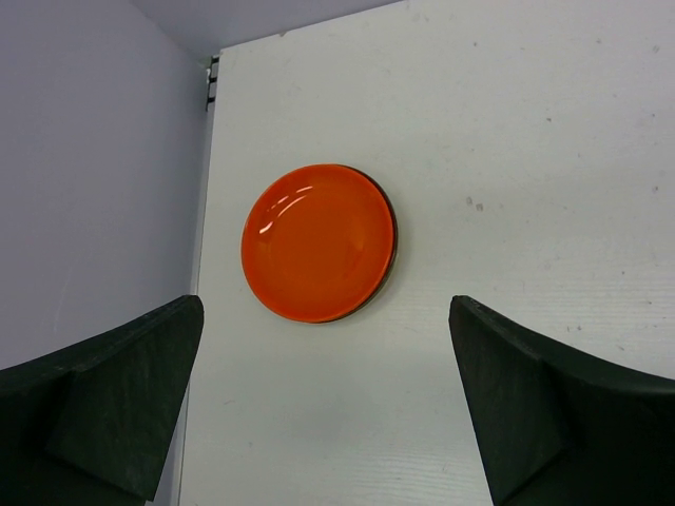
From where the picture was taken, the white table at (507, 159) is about 36.4 cm away.
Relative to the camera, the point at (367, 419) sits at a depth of 36.6 cm.
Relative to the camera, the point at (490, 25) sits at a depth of 39.4 cm.
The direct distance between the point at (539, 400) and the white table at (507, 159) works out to 32.3 cm.
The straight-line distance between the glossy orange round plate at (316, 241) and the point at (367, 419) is 17.1 cm.
